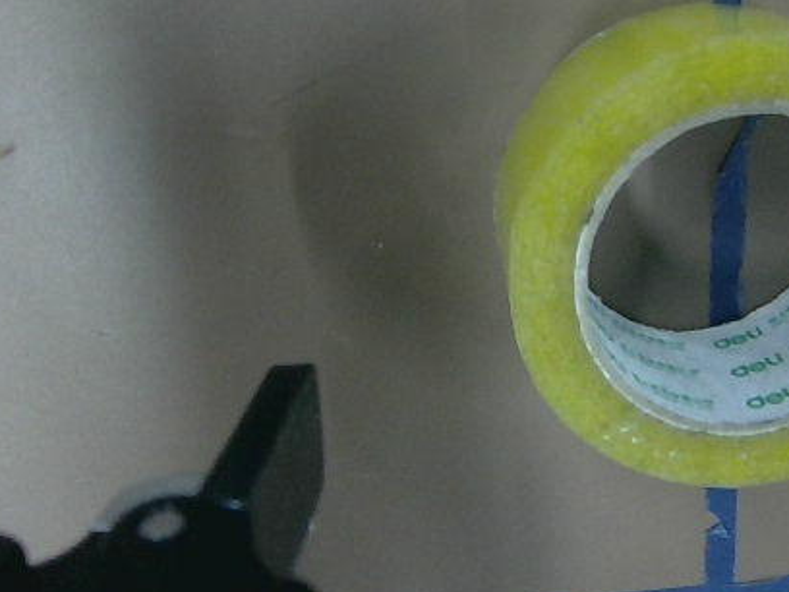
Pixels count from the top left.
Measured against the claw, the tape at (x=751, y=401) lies right.
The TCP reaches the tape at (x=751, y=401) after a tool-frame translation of 4.4 cm to the right, 3.4 cm down and 6.4 cm forward.
